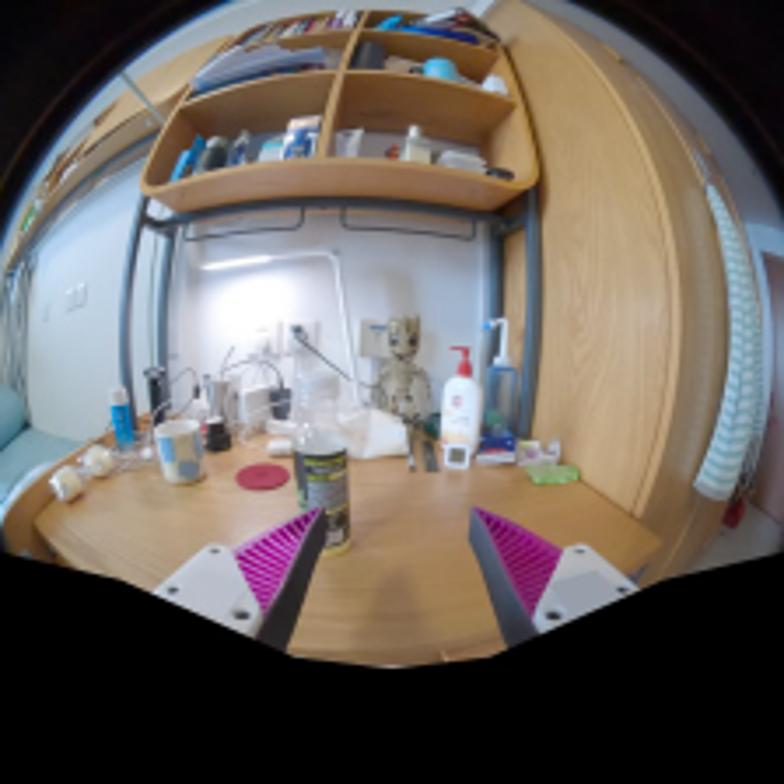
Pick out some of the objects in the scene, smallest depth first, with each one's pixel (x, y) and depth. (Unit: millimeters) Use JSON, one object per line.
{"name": "clear plastic bottle", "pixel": [323, 474], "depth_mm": 251}
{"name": "white mug", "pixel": [180, 453], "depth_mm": 361}
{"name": "red round coaster", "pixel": [253, 477], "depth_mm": 431}
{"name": "clear plastic bottle", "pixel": [418, 152], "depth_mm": 443}
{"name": "green packet", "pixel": [540, 474], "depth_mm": 449}
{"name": "white pump bottle", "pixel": [463, 397], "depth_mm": 532}
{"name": "blue small box", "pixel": [509, 442], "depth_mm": 554}
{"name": "wooden groot figurine", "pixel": [404, 390], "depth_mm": 635}
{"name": "blue bottle", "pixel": [502, 379], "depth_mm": 637}

